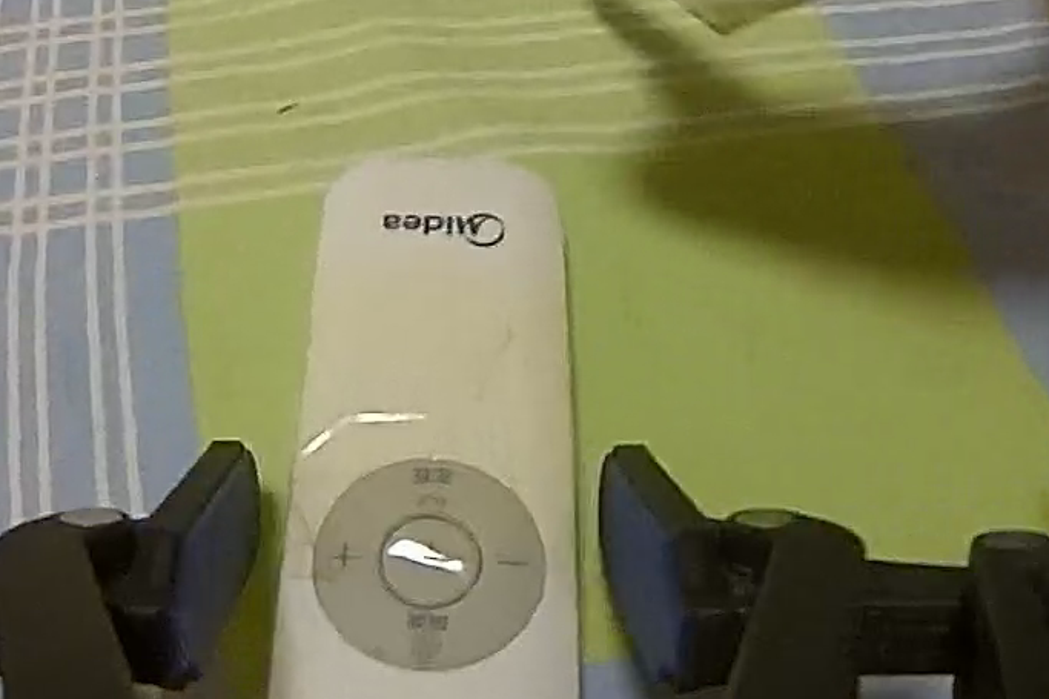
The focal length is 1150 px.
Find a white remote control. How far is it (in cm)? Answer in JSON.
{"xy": [430, 564], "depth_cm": 14.6}
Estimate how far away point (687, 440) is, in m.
0.18
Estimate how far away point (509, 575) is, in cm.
14.5
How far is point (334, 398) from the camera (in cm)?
16.2
